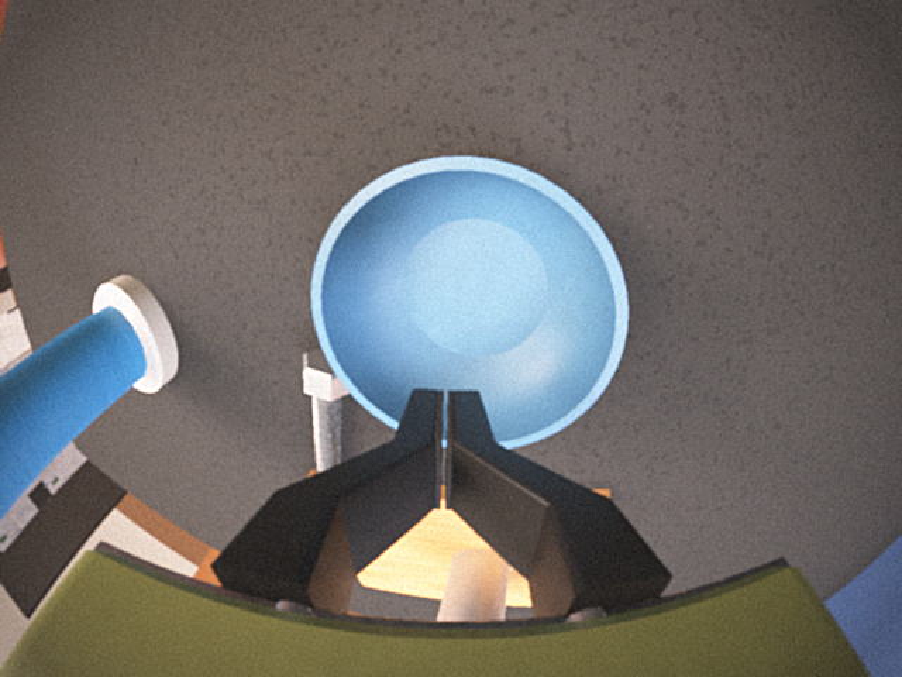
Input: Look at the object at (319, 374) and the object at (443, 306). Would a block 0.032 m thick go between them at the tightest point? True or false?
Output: false
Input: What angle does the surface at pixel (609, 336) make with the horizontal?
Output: ~82°
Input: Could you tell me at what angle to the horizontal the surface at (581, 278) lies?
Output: ~48°
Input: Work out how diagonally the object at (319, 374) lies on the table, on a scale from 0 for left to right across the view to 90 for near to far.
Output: ~78°
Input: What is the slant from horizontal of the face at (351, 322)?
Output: ~67°
